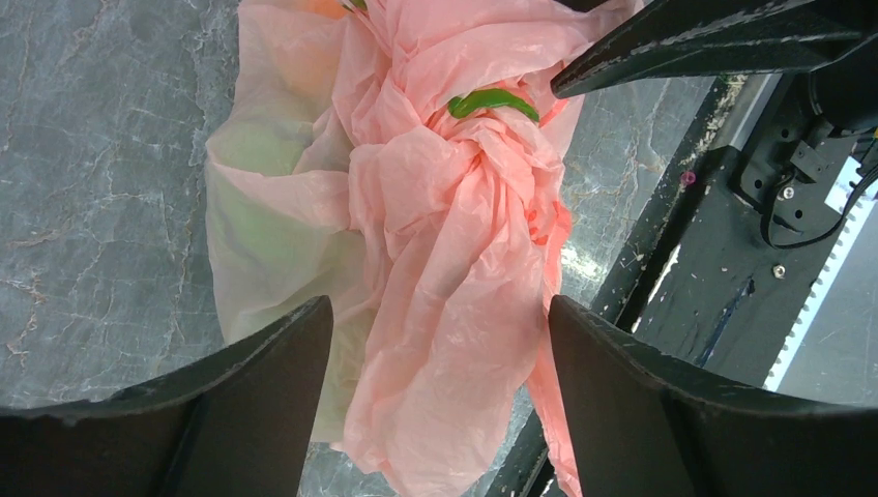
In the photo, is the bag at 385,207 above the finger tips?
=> yes
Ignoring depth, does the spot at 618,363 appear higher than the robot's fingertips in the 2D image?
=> no
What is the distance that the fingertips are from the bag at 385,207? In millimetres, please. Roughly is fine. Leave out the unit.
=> 37
